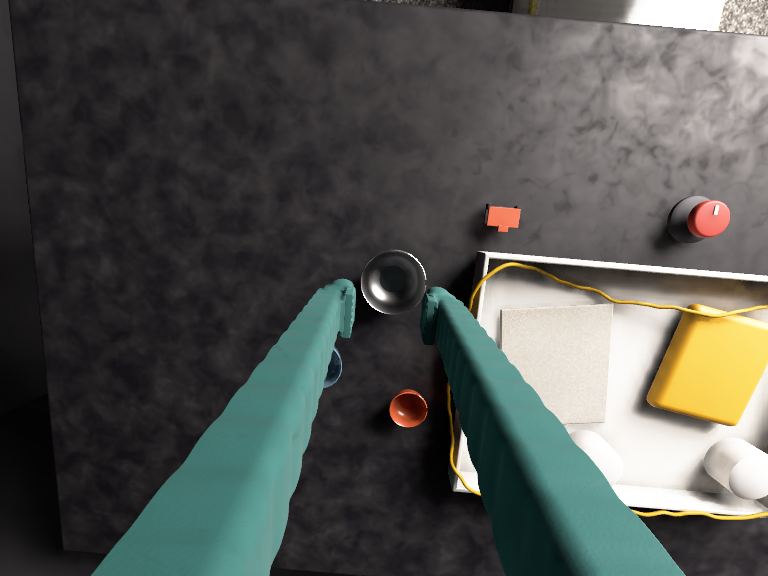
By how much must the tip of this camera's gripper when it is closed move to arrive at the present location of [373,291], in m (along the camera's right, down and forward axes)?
(-0.021, -0.014, 0.254)

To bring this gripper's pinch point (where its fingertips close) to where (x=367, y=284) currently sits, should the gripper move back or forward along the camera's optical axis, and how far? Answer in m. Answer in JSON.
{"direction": "forward", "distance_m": 0.246}

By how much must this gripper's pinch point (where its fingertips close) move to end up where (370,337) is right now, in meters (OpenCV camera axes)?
(-0.028, 0.067, 0.286)

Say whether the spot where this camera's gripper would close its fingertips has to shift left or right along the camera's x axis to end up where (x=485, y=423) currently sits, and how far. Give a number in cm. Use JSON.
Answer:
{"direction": "right", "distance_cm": 3.0}

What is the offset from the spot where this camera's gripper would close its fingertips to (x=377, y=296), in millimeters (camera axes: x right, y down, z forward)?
(-15, -6, 256)

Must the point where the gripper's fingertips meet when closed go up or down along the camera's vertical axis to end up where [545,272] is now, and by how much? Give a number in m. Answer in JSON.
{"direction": "up", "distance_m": 0.045}

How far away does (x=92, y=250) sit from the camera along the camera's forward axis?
568mm

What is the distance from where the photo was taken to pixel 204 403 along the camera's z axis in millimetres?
614

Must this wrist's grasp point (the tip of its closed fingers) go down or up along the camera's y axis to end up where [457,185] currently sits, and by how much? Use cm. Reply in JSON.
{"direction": "up", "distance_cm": 18.7}

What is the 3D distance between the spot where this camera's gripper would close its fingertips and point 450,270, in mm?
289

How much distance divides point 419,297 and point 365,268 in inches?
3.83

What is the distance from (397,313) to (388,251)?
10.0 cm

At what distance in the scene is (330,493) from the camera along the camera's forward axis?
25.35 inches

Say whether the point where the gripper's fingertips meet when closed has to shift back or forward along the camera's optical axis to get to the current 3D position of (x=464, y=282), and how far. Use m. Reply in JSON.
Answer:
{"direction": "forward", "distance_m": 0.266}

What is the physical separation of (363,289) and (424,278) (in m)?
0.098

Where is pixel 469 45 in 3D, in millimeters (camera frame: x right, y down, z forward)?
(130, -369, 505)

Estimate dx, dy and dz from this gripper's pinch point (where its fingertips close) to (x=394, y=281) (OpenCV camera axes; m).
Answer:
(0.014, -0.031, 0.260)

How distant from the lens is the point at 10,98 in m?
1.182

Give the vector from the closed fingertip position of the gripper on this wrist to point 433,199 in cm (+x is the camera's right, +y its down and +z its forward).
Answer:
(7.7, -16.6, 24.3)

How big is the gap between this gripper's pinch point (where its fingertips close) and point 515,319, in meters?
0.345
